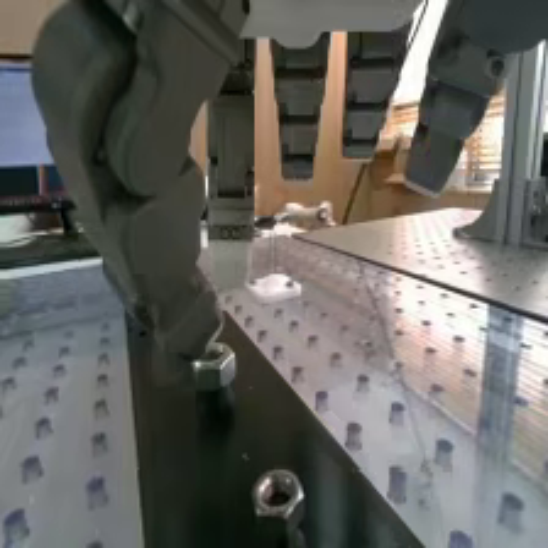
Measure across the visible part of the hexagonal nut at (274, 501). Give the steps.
True size ≈ 1.3 cm
Edges: (253, 501), (304, 501)
Size in pixels = 304 − 253 = 51 px
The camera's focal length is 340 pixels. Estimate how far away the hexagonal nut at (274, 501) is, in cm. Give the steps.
Distance from the camera = focal length × true size ÷ size in pixels = 340 × 1.3 ÷ 51 = 8.7 cm
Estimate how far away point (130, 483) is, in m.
0.126
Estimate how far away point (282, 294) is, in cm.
28.5
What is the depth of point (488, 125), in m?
2.619
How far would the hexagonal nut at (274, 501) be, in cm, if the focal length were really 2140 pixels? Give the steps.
Distance from the camera = focal length × true size ÷ size in pixels = 2140 × 1.3 ÷ 51 = 54.5 cm
